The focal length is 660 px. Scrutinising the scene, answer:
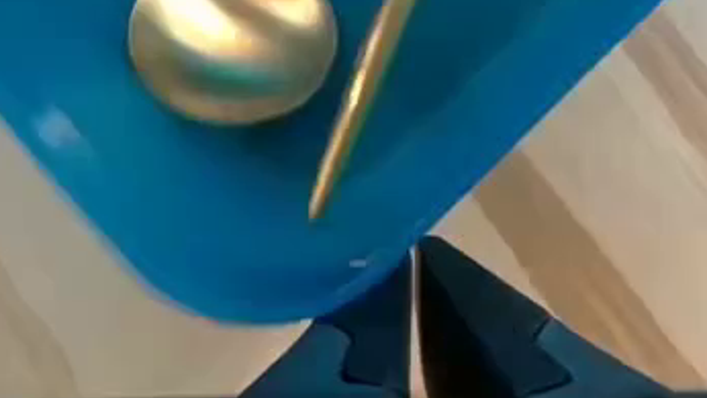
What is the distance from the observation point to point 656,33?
0.134 metres

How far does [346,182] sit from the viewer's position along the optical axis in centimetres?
13.7

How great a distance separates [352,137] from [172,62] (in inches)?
1.49

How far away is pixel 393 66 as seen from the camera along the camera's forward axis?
0.136 meters

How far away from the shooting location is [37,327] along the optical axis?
143 mm

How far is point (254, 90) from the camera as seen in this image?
0.128 meters

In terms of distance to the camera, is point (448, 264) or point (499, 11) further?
point (499, 11)

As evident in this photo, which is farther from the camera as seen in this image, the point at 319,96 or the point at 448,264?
the point at 319,96

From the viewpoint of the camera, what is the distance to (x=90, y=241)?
0.465ft

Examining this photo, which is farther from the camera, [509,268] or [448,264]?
[509,268]

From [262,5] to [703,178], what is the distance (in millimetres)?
96

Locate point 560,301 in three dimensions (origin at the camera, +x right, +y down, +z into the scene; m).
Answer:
(0.043, 0.021, 0.138)

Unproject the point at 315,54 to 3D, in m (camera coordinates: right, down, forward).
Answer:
(-0.007, -0.029, 0.130)

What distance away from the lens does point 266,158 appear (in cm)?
13.8

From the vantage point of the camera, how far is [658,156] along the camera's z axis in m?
0.136

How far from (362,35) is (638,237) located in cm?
7.1

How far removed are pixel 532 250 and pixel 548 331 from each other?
67 mm

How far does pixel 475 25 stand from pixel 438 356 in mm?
75

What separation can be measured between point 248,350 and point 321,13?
0.234 ft

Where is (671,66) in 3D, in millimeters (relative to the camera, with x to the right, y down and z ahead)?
(66, -28, 134)

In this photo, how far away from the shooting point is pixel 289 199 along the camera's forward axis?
13.5 centimetres
